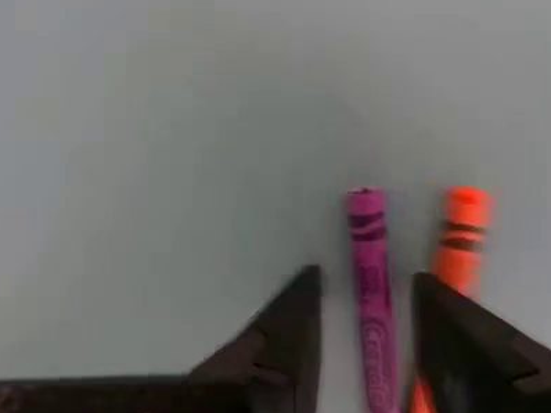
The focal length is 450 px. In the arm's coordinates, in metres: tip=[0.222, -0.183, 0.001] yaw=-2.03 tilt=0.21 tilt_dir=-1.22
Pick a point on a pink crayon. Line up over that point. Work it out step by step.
Pink crayon: at (367, 276)
Spot straight below the gripper: (373, 292)
Gap right in the image ≈ -0.004 m
Gap up in the image ≈ 0.008 m
Image right, in the arm's axes = (cos(yaw), sin(yaw)) = (cos(-2.03), sin(-2.03)) = (-0.443, -0.896)
Image up, in the arm's axes = (-sin(yaw), cos(yaw)) = (0.896, -0.443)
Move = gap right × image right + gap up × image up = -0.004 × (-0.443, -0.896) + 0.008 × (0.896, -0.443) = (0.009, 0.000) m
New position = tip + move = (0.222, -0.183) + (0.009, 0.000) = (0.231, -0.183) m
Length of the move = √(0.009² + 0.000²) = 0.009 m
Lined up before the move (within 0.02 m)? 0.009 < 0.02, so yes
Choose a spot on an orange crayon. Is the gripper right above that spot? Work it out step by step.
Orange crayon: at (463, 243)
Spot straight below the gripper: (373, 292)
Gap right in the image ≈ 0.018 m
Gap up in the image ≈ 0.014 m
Image right, in the arm's axes = (cos(yaw), sin(yaw)) = (cos(-2.03), sin(-2.03)) = (-0.443, -0.896)
Image up, in the arm's axes = (-sin(yaw), cos(yaw)) = (0.896, -0.443)
Move = gap right × image right + gap up × image up = 0.018 × (-0.443, -0.896) + 0.014 × (0.896, -0.443) = (0.005, -0.022) m
New position = tip + move = (0.222, -0.183) + (0.005, -0.022) = (0.227, -0.205) m
Length of the move = √(0.005² + (-0.022)²) = 0.023 m
Lined up (within 0.02 m)? 0.023 ≥ 0.02, so no
